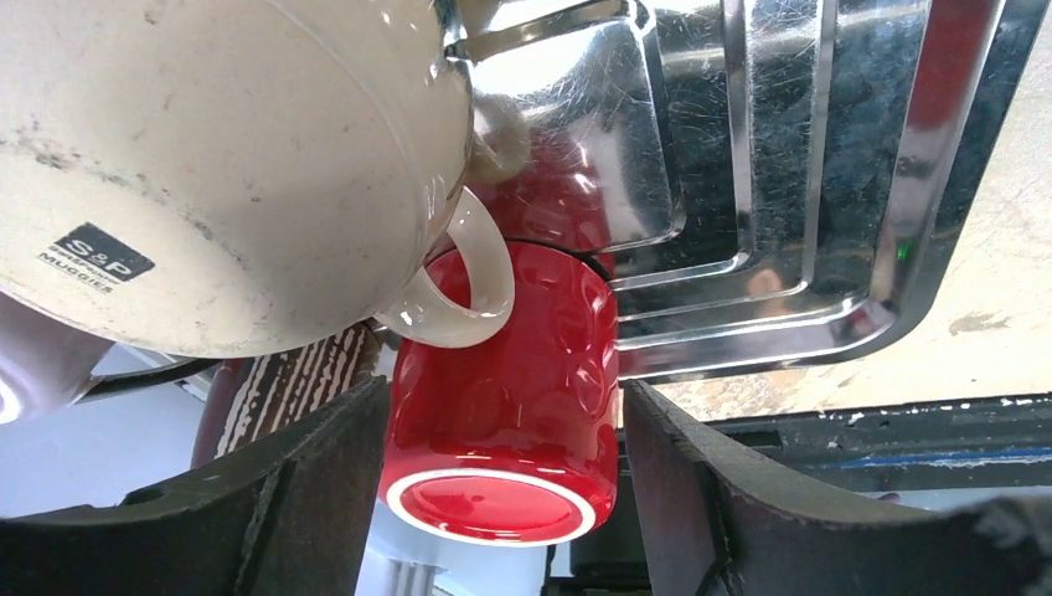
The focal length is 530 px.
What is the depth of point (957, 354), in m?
0.245
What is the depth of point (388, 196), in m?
0.090
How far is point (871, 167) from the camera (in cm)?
16.7
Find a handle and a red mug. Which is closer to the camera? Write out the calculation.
Handle: at (426, 317), depth ≈ 13.3 cm
Red mug: at (498, 477), depth ≈ 15.4 cm
Compare the depths: 13.3 < 15.4
Closer to the camera: handle
